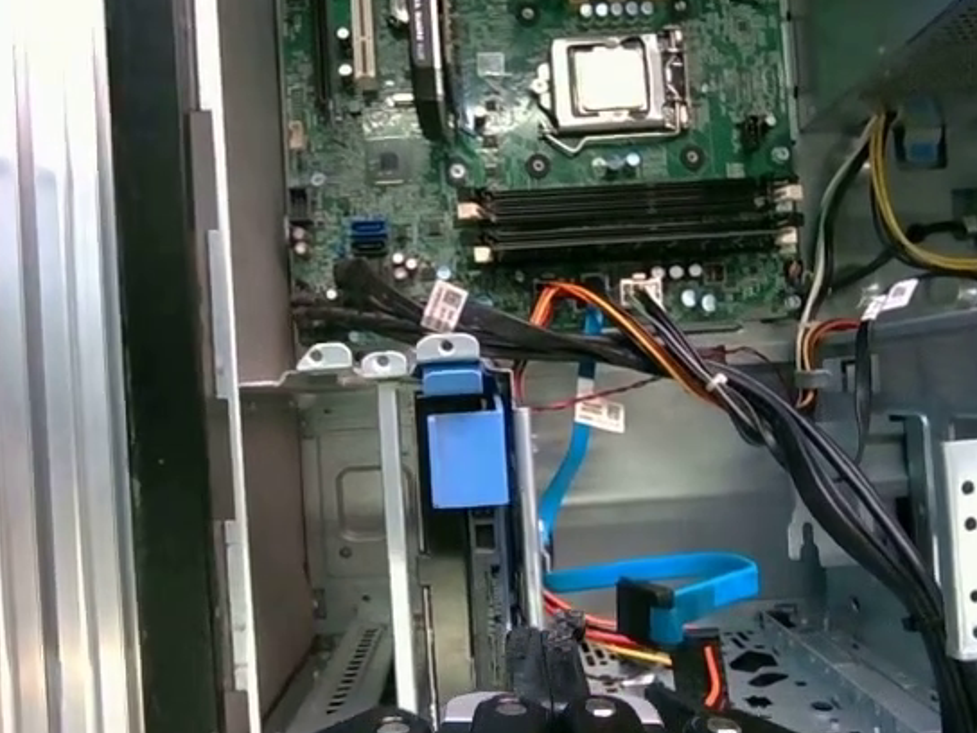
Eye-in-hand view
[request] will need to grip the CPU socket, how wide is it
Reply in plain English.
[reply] Close to 47 mm.
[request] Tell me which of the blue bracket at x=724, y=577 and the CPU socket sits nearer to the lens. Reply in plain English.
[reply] That would be the blue bracket.
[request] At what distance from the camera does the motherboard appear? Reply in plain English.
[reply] Maybe 340 mm.
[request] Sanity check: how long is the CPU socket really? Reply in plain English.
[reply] close to 69 mm
